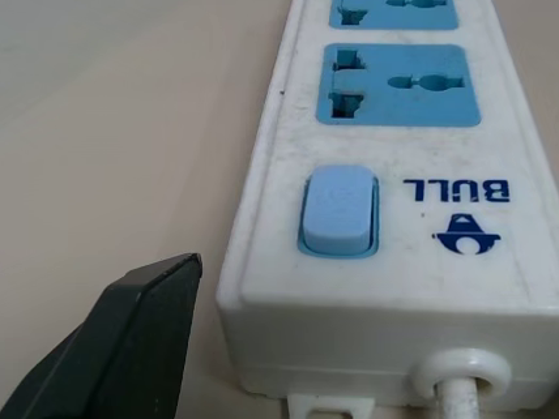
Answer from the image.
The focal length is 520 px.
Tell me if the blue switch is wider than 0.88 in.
No.
